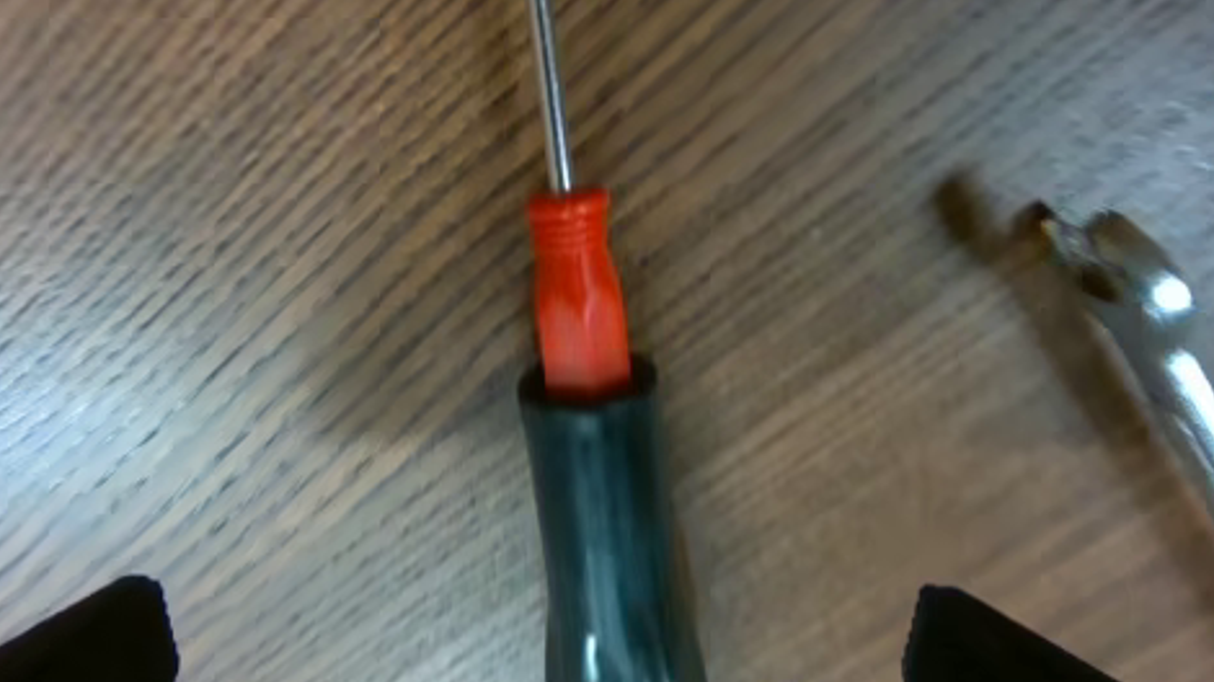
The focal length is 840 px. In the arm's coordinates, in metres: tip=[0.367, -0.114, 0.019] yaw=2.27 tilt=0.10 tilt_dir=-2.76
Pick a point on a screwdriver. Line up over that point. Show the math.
Screwdriver: at (597, 474)
Spot straight below the gripper: (532, 537)
Offset right in the picture ≈ 0.008 m
Offset up in the picture ≈ 0.011 m
Picture right, in the arm's axes = (cos(yaw), sin(yaw)) = (cos(2.27), sin(2.27)) = (-0.644, 0.765)
Picture up, in the arm's axes = (-sin(yaw), cos(yaw)) = (-0.765, -0.644)
Move = offset right × picture right + offset up × picture up = 0.008 × (-0.644, 0.765) + 0.011 × (-0.765, -0.644) = (-0.014, -0.001) m
Target = tip + move = (0.367, -0.114) + (-0.014, -0.001) = (0.353, -0.115) m
Length of the move = √((-0.014)² + (-0.001)²) = 0.014 m
Lined up already (within 0.02 m)? 0.014 < 0.02, so yes
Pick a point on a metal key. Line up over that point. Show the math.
Metal key: at (1192, 448)
Spot straight below the gripper: (532, 537)
Offset right in the picture ≈ 0.089 m
Offset up in the picture ≈ 0.011 m
Picture right, in the arm's axes = (cos(yaw), sin(yaw)) = (cos(2.27), sin(2.27)) = (-0.644, 0.765)
Picture up, in the arm's axes = (-sin(yaw), cos(yaw)) = (-0.765, -0.644)
Move = offset right × picture right + offset up × picture up = 0.089 × (-0.644, 0.765) + 0.011 × (-0.765, -0.644) = (-0.066, 0.061) m
Target = tip + move = (0.367, -0.114) + (-0.066, 0.061) = (0.301, -0.053) m
Length of the move = √((-0.066)² + 0.061²) = 0.090 m
Lined up already (within 0.02 m)? 0.090 ≥ 0.02, so no
